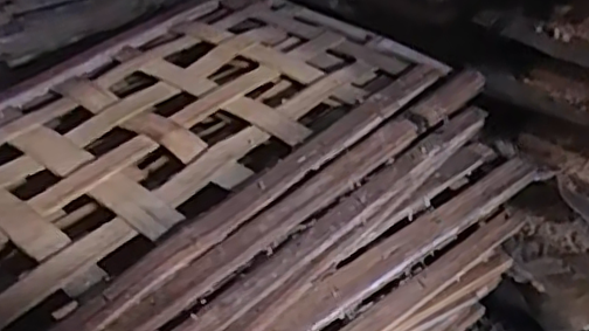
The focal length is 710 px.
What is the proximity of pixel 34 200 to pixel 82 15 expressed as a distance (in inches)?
13.54

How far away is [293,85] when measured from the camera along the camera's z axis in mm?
721

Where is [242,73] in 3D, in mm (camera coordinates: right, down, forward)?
(-55, -96, 744)

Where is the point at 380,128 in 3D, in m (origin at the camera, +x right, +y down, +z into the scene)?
(0.079, -0.034, 0.669)

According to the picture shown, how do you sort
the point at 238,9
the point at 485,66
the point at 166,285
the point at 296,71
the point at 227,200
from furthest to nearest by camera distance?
the point at 485,66 > the point at 238,9 > the point at 296,71 > the point at 227,200 > the point at 166,285

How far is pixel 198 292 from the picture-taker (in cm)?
53.2

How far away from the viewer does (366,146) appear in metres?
0.65

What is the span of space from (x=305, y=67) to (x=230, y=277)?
0.28 metres

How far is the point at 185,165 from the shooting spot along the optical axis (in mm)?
613

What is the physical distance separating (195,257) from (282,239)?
0.263 ft

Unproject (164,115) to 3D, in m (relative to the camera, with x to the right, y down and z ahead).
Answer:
(-0.126, -0.048, 0.683)

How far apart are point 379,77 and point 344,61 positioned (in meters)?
0.04

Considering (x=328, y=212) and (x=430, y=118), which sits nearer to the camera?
(x=328, y=212)

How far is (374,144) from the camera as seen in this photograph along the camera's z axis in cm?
65.8

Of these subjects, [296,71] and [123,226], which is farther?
[296,71]

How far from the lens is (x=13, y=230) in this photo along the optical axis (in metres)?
0.56

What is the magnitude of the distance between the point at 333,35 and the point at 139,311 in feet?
1.37

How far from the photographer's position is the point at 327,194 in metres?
0.62

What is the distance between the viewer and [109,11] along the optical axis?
86.9cm

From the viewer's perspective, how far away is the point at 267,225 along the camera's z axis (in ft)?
1.90

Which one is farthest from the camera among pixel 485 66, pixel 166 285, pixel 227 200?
pixel 485 66

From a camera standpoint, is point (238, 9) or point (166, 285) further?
point (238, 9)

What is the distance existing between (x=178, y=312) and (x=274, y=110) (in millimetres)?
240
